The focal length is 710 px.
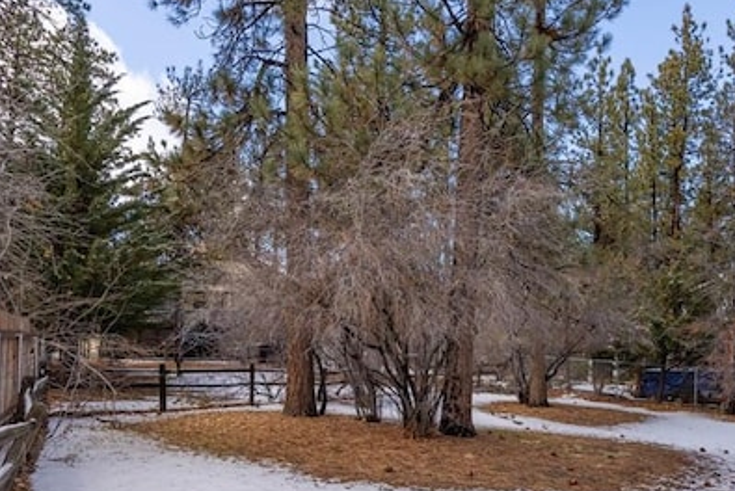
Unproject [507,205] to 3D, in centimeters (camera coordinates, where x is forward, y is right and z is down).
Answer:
(839, 167, -48)

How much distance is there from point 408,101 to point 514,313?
3.27 m

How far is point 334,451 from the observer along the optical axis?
356 inches

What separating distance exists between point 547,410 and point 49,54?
12405 mm

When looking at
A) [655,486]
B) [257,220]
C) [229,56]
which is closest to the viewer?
[655,486]

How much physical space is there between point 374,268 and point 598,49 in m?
5.64

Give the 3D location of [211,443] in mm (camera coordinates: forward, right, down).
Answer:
(9678, -2072, 2651)

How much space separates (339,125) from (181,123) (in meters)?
3.60

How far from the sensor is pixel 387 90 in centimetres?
964

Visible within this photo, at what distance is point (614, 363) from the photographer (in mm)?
22629

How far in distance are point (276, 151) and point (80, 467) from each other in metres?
5.03

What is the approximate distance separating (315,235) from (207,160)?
408 centimetres

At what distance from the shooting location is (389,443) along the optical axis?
9.44 m

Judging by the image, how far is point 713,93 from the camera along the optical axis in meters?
23.3

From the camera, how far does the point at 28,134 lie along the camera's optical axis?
898 centimetres

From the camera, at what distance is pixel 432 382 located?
9.77 metres

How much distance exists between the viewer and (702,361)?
64.6 ft

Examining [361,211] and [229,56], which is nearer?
[361,211]

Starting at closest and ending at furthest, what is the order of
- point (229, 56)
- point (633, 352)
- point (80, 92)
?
point (229, 56)
point (80, 92)
point (633, 352)

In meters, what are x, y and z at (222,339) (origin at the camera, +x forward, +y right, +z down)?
(13.74, -2.72, 1.78)

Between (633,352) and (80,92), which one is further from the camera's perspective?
(633,352)

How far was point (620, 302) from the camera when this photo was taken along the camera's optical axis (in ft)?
56.8
